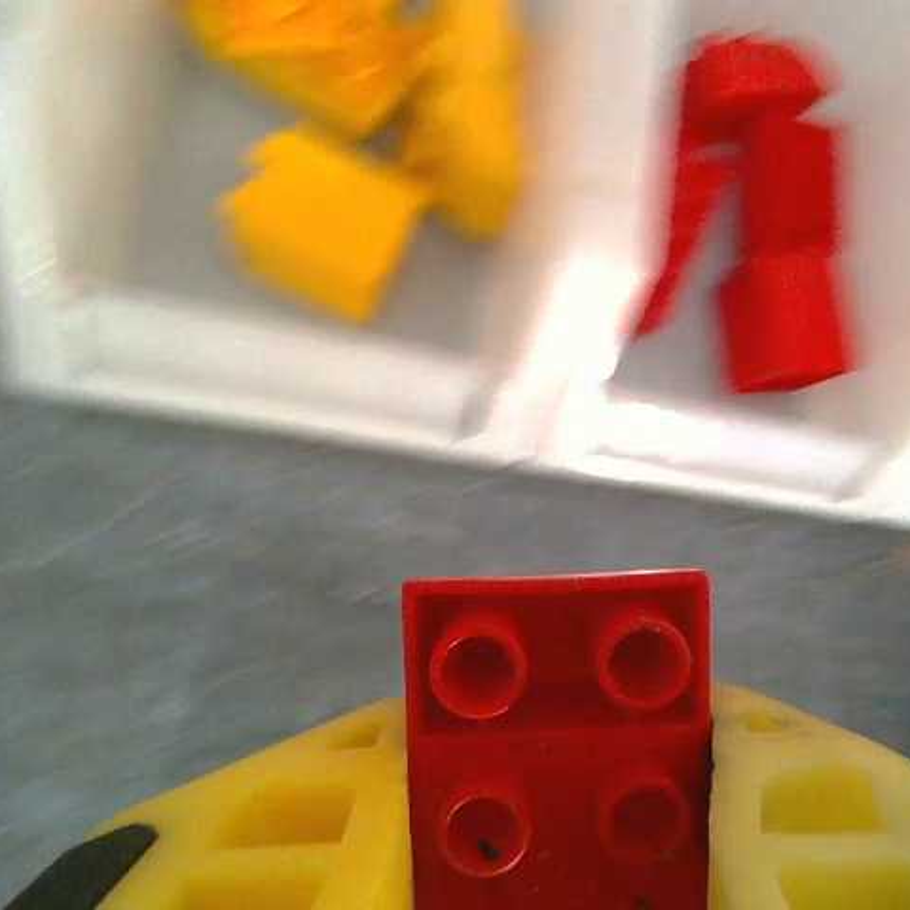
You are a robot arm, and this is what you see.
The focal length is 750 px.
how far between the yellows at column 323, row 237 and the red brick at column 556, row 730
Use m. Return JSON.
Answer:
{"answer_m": 0.154}
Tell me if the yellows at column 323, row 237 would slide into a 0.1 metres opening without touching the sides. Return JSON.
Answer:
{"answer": true}
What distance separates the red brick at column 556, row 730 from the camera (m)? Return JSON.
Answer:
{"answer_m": 0.074}
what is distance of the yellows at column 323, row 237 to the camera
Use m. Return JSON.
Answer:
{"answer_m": 0.189}
